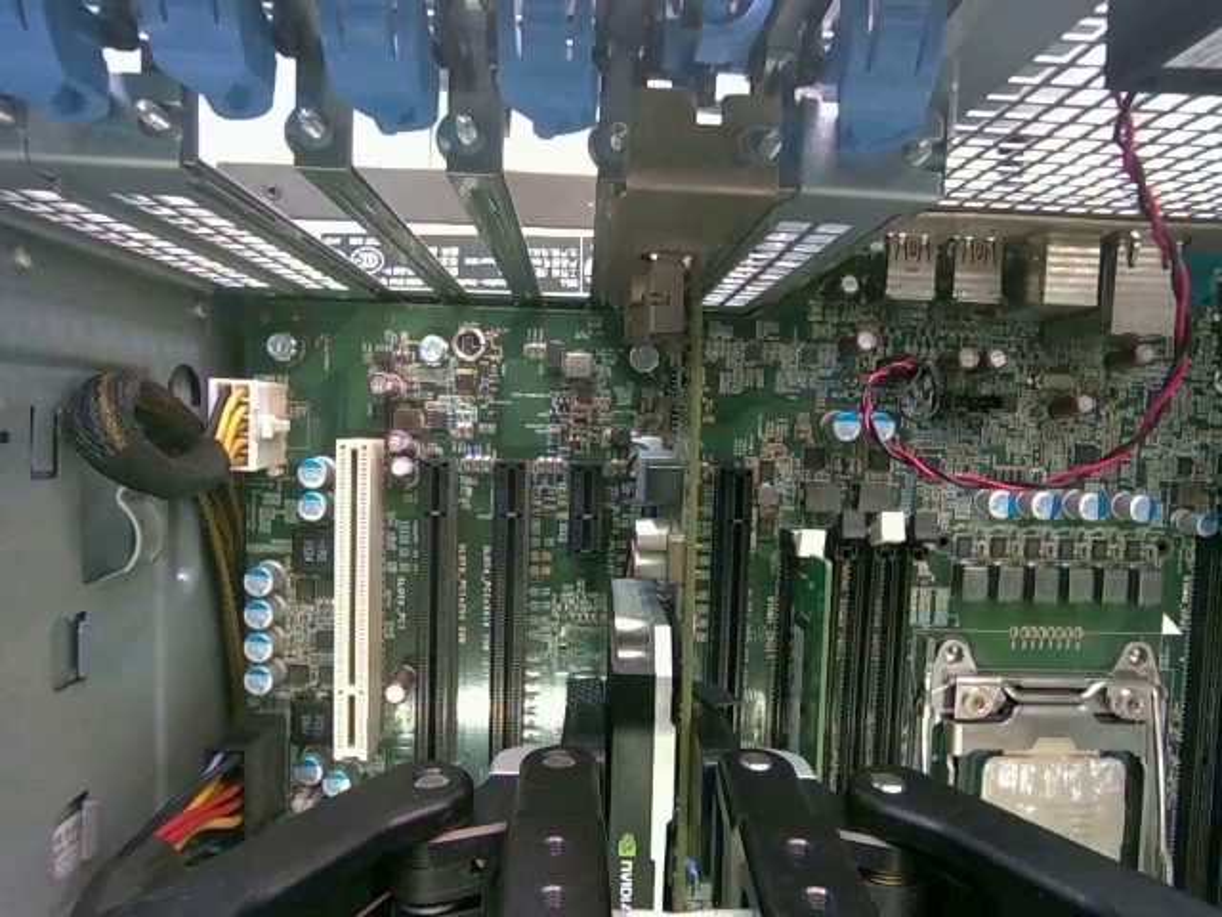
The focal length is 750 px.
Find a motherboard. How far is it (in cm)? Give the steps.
Position in the image: (888, 612)
Edge pixels: (249, 552), (1198, 568)
Apparent size = √((1198 - 249)² + (568 - 552)²) = 949 px
Real size ≈ 27.4 cm
Depth = focal length · real size / apparent size = 750 · 27.4 / 949 = 21.7 cm
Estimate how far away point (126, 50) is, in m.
0.10
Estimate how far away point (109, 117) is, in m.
0.10
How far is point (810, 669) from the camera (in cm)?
20.3
